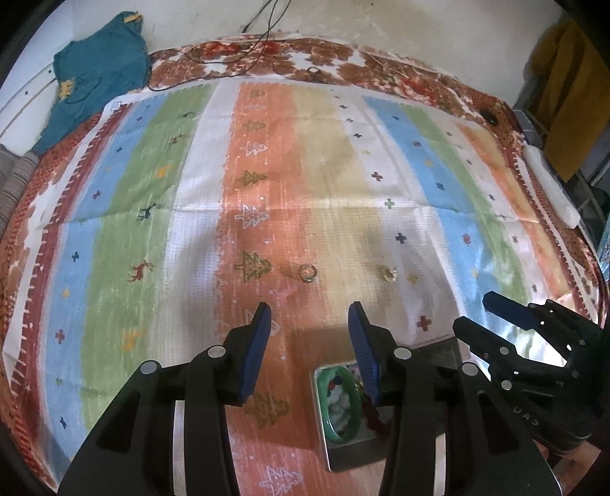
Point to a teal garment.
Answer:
(95, 73)

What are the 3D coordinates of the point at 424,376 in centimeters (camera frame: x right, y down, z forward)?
(3.8, 4.2, 6.4)

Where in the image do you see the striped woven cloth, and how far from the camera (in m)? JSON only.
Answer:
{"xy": [160, 183], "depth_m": 0.277}

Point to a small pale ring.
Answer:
[307,273]

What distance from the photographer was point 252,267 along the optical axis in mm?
250

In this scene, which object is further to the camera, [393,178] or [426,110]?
[426,110]

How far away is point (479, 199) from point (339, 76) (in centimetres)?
51.4

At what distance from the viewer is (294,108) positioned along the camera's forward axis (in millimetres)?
415

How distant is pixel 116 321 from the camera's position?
184 millimetres

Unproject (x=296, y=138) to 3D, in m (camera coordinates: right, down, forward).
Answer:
(-0.021, -0.193, 0.366)

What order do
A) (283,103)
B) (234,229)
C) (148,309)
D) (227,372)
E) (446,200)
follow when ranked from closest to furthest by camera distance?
(227,372) < (148,309) < (234,229) < (446,200) < (283,103)

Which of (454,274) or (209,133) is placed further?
(209,133)

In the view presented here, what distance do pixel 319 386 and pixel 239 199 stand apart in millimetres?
237

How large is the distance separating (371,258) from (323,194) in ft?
0.354

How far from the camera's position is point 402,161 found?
0.383 m

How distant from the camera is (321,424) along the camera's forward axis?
0.131 metres

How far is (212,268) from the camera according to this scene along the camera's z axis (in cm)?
23.8

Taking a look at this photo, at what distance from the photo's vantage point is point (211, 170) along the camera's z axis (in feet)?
0.994

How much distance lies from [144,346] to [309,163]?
1.072 ft

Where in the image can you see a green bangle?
[339,405]

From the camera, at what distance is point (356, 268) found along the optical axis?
0.270 metres
